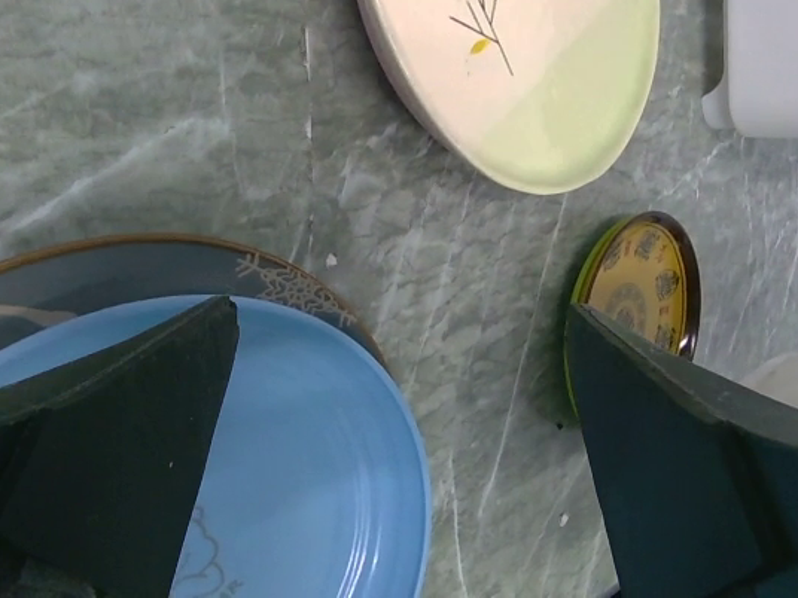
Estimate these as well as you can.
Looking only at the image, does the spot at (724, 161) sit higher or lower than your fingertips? The spot at (724, 161) is higher in the image.
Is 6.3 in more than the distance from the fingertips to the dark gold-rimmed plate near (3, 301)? Yes
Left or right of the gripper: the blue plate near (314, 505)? For alignment with the blue plate near (314, 505), the direction of travel is left.
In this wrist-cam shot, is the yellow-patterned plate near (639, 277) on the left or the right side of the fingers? To center on the yellow-patterned plate near (639, 277), the arm must translate right.
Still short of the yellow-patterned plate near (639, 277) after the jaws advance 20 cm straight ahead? No
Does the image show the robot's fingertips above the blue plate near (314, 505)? Yes.
